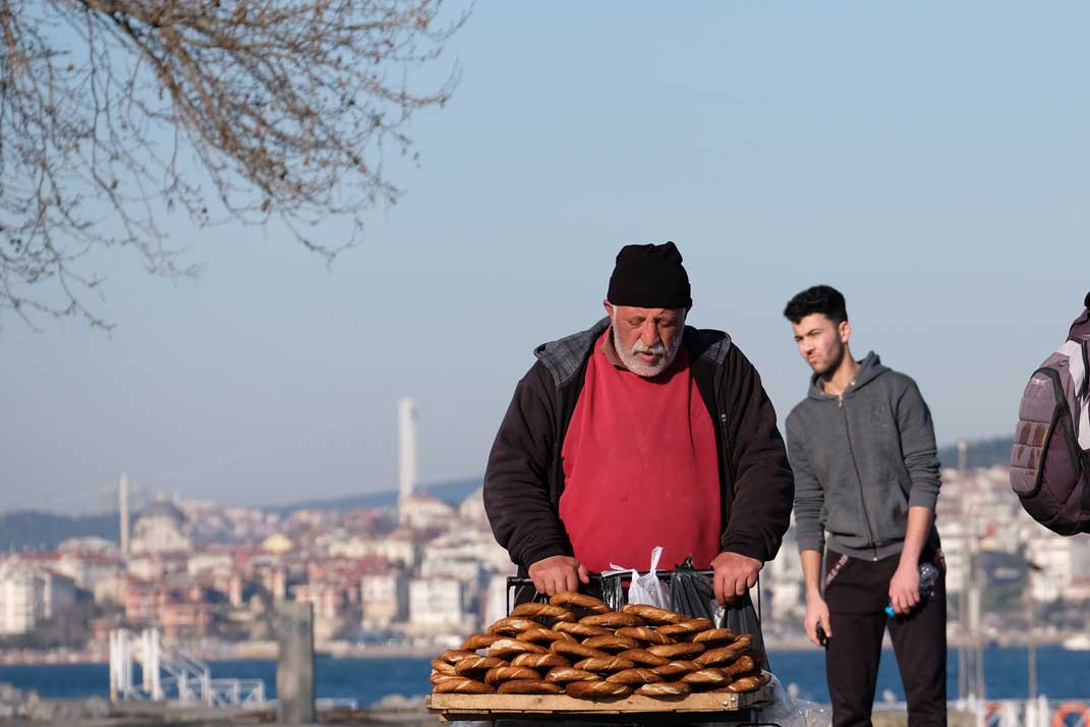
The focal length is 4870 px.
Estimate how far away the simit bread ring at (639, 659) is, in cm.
1163.5
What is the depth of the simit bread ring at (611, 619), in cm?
1178.2
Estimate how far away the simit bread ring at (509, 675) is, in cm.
1166.6
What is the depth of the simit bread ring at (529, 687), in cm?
1164.3
